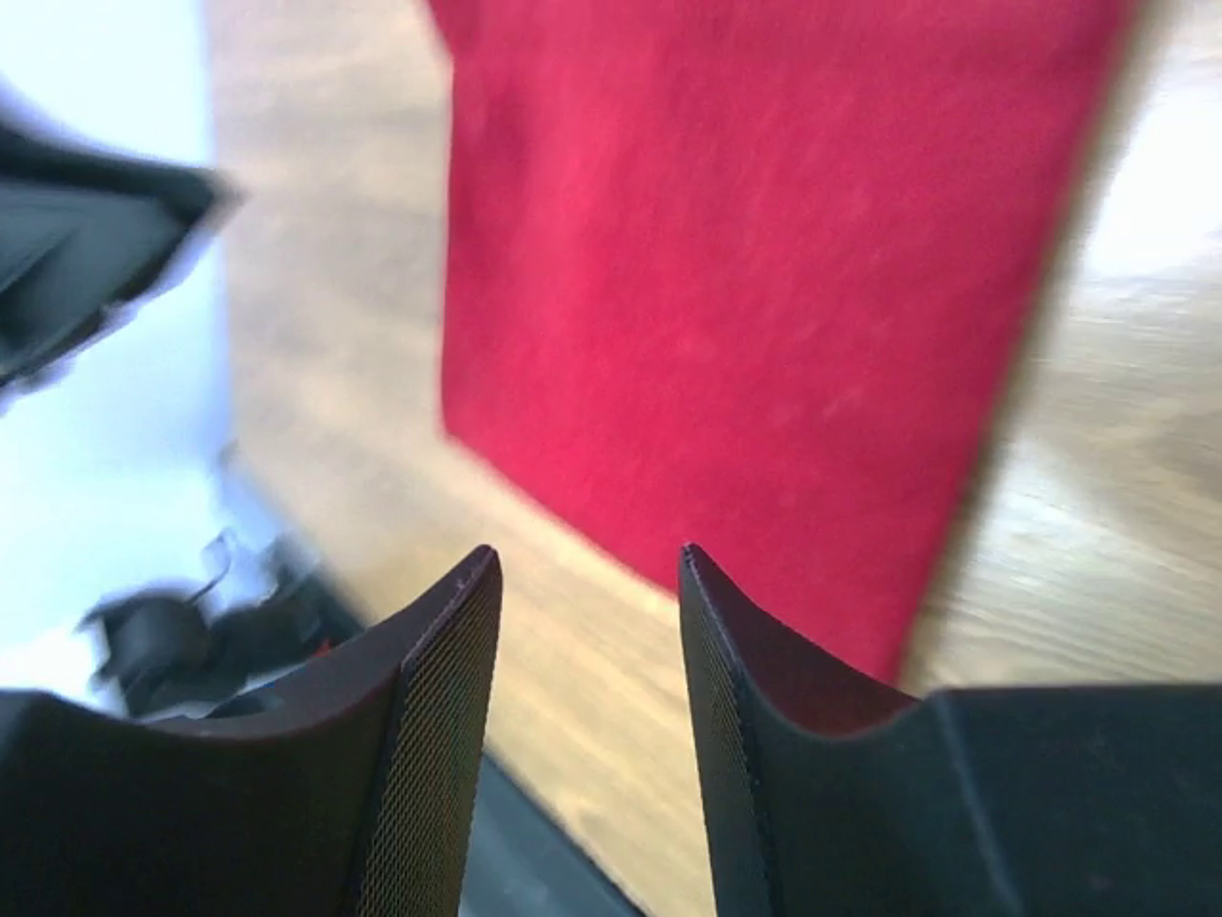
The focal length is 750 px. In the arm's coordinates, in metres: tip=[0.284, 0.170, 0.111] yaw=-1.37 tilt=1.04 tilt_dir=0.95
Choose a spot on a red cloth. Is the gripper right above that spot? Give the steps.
Red cloth: pixel (753, 228)
Going straight down, the gripper lands at: (855, 489)
Error right in the image ~ -0.036 m
Error up in the image ~ 0.075 m
Image right, in the arm's axes = (cos(yaw), sin(yaw)) = (cos(-1.37), sin(-1.37)) = (0.199, -0.980)
Image up, in the arm's axes = (-sin(yaw), cos(yaw)) = (0.980, 0.199)
Move = error right * image right + error up * image up = -0.036 * (0.199, -0.980) + 0.075 * (0.980, 0.199) = (0.066, 0.050) m
Goal = tip + move = (0.284, 0.170) + (0.066, 0.050) = (0.350, 0.220) m
Length of the move = sqrt(0.066**2 + 0.050**2) = 0.083 m
Lined up (within 0.02 m)? 0.083 >= 0.02, so no
